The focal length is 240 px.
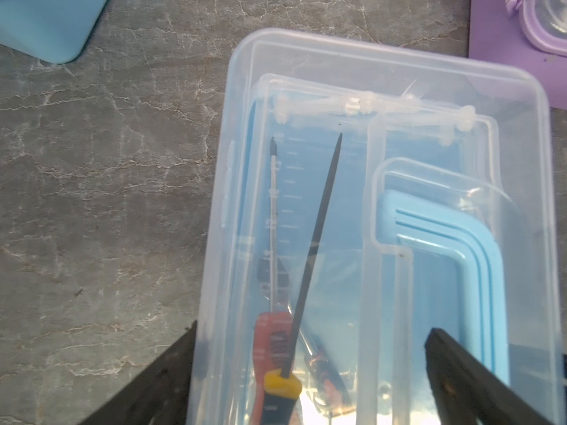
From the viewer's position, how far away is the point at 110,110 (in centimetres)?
22.1

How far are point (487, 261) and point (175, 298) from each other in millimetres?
210

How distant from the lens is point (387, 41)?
0.229 meters

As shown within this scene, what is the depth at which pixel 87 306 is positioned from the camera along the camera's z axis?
0.673ft

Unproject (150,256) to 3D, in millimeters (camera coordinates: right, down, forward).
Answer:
(-107, 33, 208)

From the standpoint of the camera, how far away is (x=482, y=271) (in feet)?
0.265

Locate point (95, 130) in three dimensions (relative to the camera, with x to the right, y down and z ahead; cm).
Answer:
(-15.9, -6.6, 22.0)

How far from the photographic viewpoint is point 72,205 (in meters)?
0.213

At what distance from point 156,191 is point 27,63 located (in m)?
0.153

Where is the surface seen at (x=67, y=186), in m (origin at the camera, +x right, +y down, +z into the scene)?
(-0.176, -0.020, 0.215)

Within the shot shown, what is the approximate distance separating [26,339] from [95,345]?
50 millimetres

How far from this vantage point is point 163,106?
8.72 inches

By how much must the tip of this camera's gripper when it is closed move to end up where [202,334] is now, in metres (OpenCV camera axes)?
(-0.040, -0.006, 0.000)

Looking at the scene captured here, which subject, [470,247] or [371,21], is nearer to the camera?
[470,247]

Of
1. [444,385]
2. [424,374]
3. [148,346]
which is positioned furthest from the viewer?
[148,346]

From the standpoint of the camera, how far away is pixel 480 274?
0.081m

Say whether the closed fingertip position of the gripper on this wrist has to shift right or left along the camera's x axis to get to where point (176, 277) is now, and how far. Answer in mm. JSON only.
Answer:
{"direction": "left", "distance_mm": 97}

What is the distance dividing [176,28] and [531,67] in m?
0.317

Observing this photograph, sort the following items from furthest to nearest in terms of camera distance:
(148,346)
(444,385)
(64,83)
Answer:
(64,83)
(148,346)
(444,385)

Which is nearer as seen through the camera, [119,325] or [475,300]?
[475,300]

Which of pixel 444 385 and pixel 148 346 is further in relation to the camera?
pixel 148 346

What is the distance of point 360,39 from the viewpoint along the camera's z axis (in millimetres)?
229

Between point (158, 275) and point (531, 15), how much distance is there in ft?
1.135

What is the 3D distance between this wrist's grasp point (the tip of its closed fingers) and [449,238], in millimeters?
68

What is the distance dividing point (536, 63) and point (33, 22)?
0.388 metres

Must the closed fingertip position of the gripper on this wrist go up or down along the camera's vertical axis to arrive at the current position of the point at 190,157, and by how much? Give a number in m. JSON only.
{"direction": "up", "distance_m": 0.094}

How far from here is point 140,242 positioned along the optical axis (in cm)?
21.0
